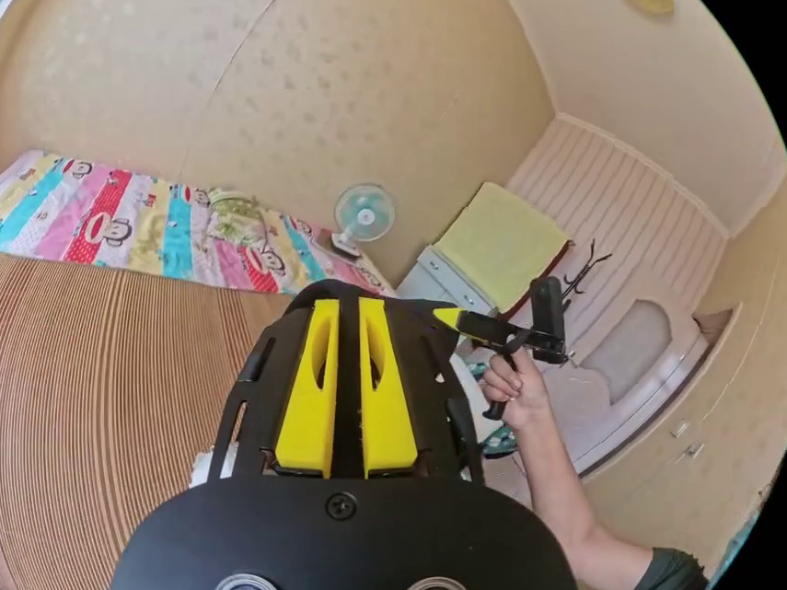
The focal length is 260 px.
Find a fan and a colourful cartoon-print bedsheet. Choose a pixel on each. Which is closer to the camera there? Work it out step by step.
Fan: pixel (364, 214), depth ≈ 160.3 cm
Colourful cartoon-print bedsheet: pixel (249, 250), depth ≈ 115.4 cm
Comparison: 115.4 < 160.3
Answer: colourful cartoon-print bedsheet
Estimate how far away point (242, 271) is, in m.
1.000
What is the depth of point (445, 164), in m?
2.009
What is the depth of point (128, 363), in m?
0.460
